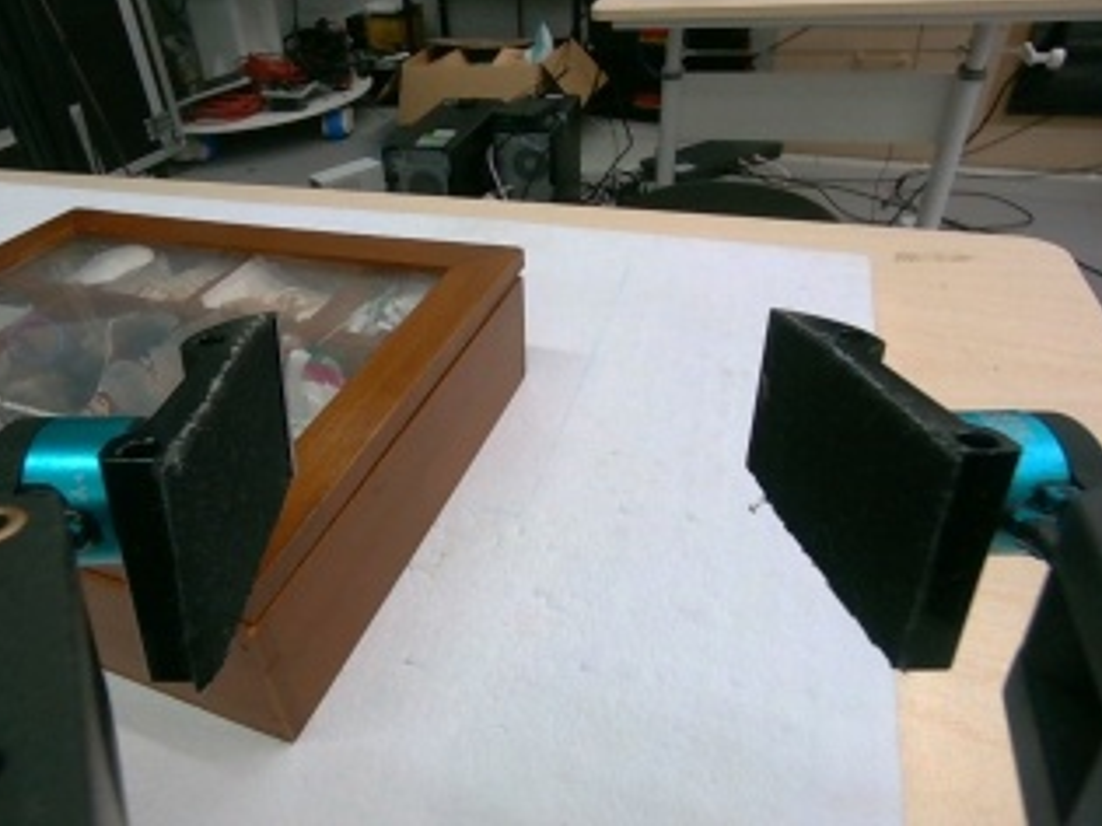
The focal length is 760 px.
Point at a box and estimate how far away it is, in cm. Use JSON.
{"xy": [460, 68], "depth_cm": 246.8}
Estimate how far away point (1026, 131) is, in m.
2.053
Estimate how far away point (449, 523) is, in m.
0.280
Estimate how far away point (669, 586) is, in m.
0.248
